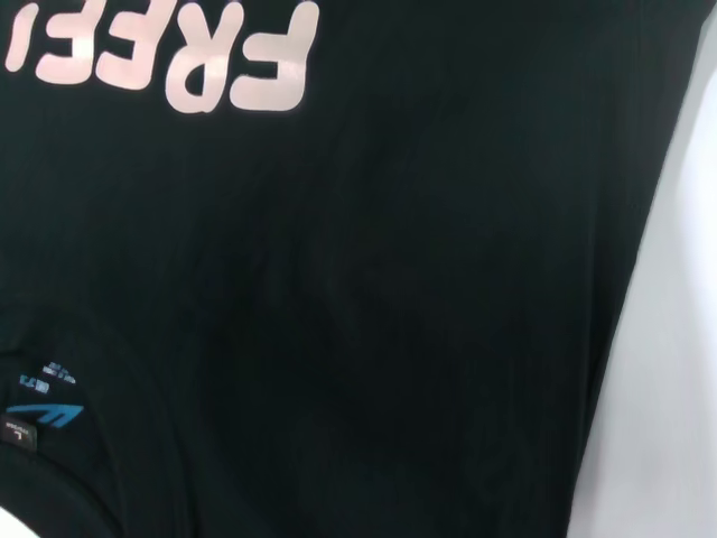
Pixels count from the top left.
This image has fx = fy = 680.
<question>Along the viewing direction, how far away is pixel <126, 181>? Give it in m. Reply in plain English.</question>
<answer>Pixel <126, 181> lies at roughly 0.305 metres from the camera.</answer>
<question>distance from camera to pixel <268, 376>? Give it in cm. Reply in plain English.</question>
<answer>The z-distance from the camera to pixel <268, 376> is 25.6 centimetres.</answer>
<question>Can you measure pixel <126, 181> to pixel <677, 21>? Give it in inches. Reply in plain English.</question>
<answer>The straight-line distance between pixel <126, 181> and pixel <677, 21> is 9.0 inches.</answer>
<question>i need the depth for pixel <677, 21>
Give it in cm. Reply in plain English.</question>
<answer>From where the picture was taken, pixel <677, 21> is about 22.5 centimetres away.</answer>
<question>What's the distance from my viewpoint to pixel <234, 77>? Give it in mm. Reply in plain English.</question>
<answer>Pixel <234, 77> is at a depth of 293 millimetres.</answer>
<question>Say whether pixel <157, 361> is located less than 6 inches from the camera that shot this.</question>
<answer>No</answer>
